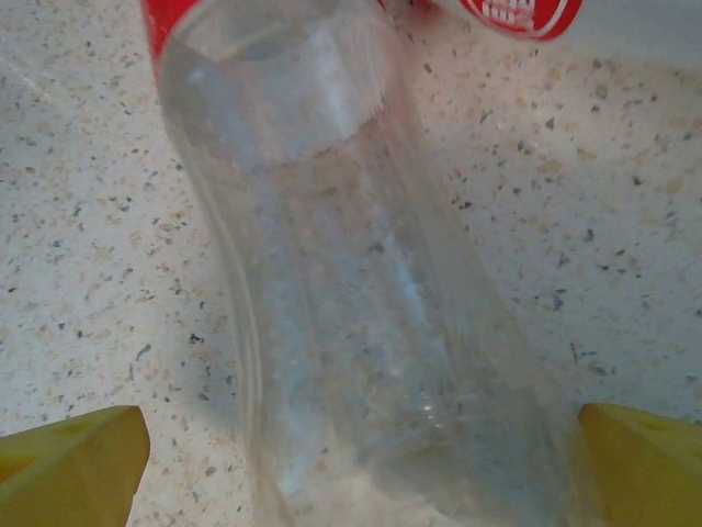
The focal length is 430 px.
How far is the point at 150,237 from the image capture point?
14.6 cm

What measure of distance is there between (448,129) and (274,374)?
90 mm

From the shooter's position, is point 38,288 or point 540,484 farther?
point 38,288

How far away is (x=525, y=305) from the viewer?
0.371 ft

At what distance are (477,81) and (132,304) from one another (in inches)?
5.20

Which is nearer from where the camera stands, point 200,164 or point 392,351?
point 392,351

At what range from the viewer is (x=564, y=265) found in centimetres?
11.4

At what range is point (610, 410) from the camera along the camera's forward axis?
85mm

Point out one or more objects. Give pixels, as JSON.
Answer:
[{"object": "clear plastic bottle", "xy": [351, 309]}]

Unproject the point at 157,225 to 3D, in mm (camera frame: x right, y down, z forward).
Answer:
(-67, -14, 147)

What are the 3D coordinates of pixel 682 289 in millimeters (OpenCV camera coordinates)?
(82, 5, 106)

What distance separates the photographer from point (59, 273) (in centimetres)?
15.1

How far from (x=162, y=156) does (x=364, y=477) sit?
12.6cm

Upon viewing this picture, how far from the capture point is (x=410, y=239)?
4.92 inches

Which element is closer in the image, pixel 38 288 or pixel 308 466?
pixel 308 466

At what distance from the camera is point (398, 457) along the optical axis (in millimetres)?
110

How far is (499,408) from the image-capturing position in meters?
0.108

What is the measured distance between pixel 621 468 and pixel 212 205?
130mm
